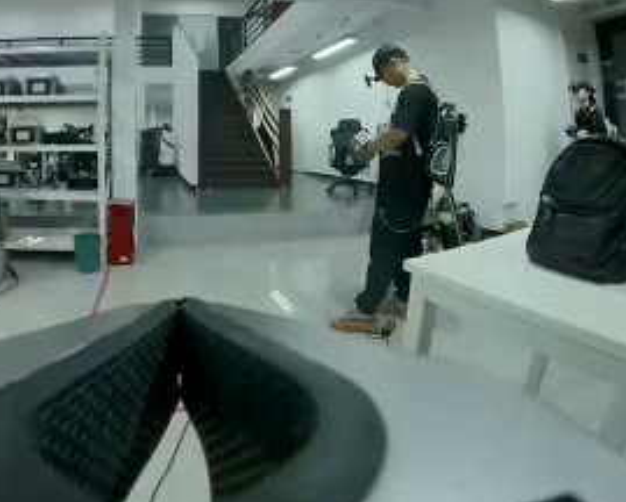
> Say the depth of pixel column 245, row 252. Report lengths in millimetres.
I'd estimate 3347 mm.
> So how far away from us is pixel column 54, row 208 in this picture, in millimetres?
Maybe 3210 mm.
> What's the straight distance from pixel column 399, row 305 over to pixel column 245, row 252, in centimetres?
That's roughly 155.9 cm.
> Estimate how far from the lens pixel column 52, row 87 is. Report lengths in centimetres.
Its depth is about 205.6 cm.
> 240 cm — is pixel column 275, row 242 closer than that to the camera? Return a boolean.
False
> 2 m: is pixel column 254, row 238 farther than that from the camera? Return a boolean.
True
